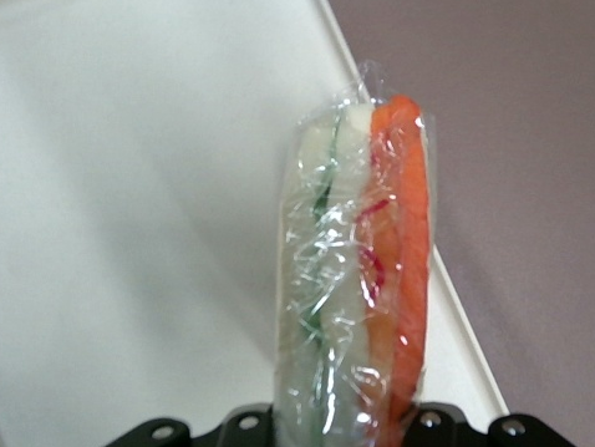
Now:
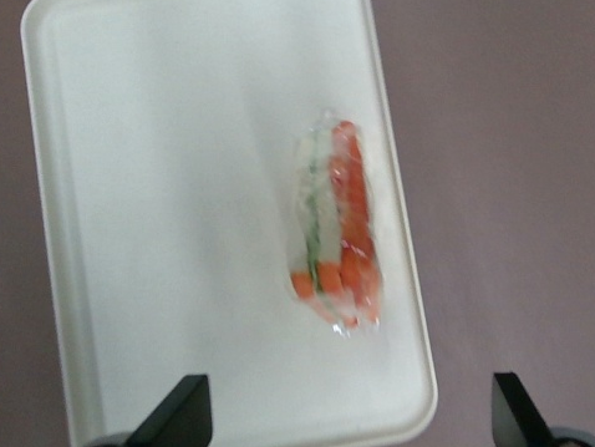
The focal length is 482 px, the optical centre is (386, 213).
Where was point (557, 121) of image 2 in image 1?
[592, 74]
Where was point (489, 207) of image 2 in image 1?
[536, 207]
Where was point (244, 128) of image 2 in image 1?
[183, 183]
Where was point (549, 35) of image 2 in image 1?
out of view
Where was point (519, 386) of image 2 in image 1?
on the gripper
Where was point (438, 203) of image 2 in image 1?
[470, 218]
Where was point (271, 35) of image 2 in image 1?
[188, 45]
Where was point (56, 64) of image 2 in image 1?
out of view
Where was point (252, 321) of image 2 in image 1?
hidden
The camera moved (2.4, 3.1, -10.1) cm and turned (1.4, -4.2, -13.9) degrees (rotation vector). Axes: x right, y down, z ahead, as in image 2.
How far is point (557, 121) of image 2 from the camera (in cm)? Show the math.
In image 1: (592, 74)
Lens distortion: small
Without the rotation = (592, 74) rotated by (-1.4, 4.2, 13.9) degrees = (661, 141)
Disparity in x = 661 - 557 = 104 px
Pixels from centre = 661 - 386 = 275 px
Depth = (focal length · move right - pixels from centre · move ahead) / disparity = (482 · 2.4 - 275 · (-10.1)) / 104 = (1156.8 - (-2777.5)) / 104 = 3934.3 / 104 = 37.8 cm
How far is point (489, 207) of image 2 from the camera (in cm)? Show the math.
In image 1: (536, 207)
Lens distortion: small
Without the rotation = (536, 207) rotated by (-1.4, 4.2, 13.9) degrees = (571, 260)
Disparity in x = 571 - 489 = 82 px
Pixels from centre = 571 - 386 = 185 px
Depth = (focal length · move right - pixels from centre · move ahead) / disparity = (482 · 2.4 - 185 · (-10.1)) / 82 = (1156.8 - (-1868.5)) / 82 = 3025.3 / 82 = 36.9 cm
